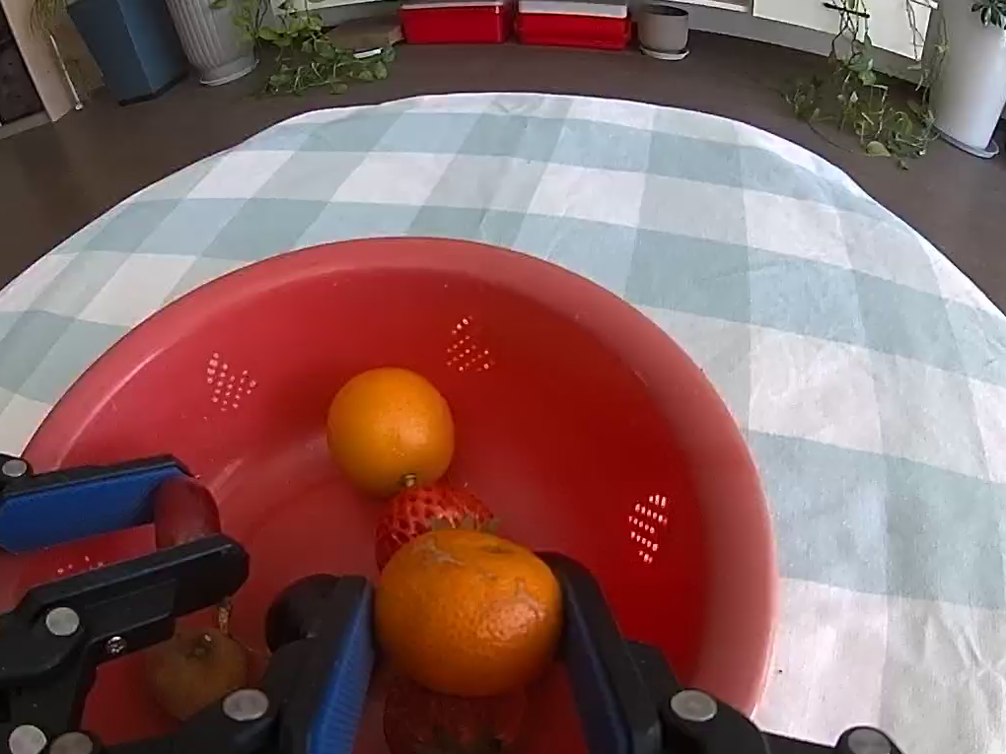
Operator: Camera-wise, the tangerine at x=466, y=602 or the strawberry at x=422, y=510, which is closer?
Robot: tangerine
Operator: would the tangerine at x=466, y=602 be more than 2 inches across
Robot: nope
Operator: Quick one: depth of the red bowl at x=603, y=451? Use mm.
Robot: 161
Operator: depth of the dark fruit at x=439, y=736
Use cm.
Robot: 12.1
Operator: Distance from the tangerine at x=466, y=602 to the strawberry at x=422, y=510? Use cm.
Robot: 4.4
